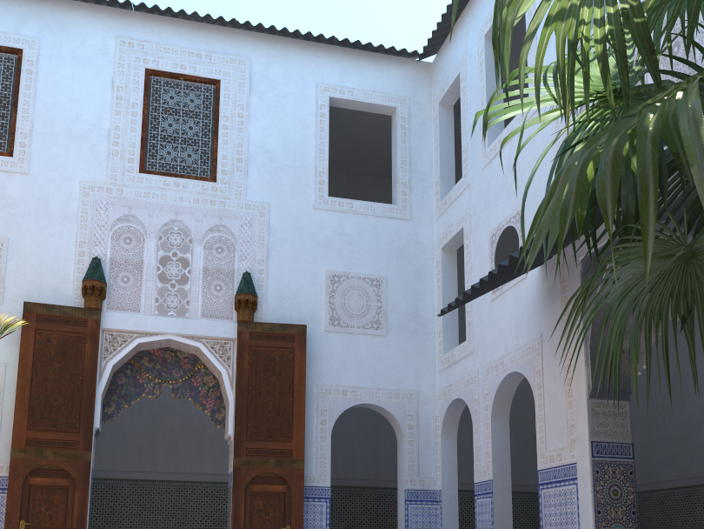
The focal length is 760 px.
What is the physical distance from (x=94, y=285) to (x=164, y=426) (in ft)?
8.54

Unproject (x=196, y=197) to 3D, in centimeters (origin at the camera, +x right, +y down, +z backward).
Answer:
(-132, -55, -664)

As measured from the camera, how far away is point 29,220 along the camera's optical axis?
20.3 ft

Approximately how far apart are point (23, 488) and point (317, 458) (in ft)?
7.47

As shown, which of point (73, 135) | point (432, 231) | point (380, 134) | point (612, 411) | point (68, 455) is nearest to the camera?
point (612, 411)

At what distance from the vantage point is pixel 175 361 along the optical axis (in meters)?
6.36

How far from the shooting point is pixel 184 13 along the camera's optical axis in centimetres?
720

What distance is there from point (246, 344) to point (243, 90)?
2332 mm

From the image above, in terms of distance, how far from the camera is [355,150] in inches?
366

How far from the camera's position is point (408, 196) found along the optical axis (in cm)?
722

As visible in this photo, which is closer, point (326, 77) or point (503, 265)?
point (503, 265)

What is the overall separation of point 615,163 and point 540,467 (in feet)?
10.8

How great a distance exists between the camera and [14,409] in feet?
18.4

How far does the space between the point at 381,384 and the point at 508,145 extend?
7.07ft

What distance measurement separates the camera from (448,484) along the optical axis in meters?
6.27

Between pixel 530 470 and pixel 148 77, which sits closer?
pixel 148 77

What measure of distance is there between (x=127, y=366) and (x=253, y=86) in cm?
274

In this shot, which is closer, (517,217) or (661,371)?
(517,217)

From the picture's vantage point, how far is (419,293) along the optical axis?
691cm

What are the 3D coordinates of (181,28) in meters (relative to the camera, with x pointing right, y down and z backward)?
(-1.51, -2.04, -7.18)

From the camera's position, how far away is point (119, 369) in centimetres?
622

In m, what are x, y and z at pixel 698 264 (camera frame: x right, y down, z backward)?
(1.40, 0.01, -3.18)

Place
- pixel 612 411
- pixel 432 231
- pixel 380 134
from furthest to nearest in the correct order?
pixel 380 134, pixel 432 231, pixel 612 411
